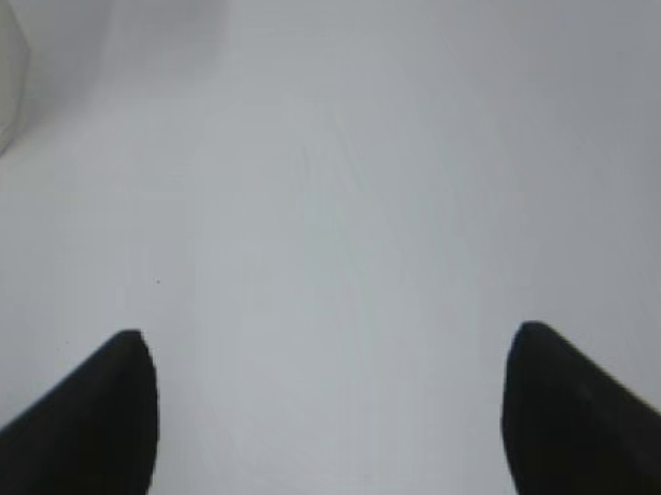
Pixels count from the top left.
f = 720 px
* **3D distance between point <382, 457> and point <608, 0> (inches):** 14.0
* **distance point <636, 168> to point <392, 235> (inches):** 5.7
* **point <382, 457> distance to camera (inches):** 12.6
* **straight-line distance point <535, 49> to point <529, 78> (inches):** 1.2
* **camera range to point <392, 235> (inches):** 15.4
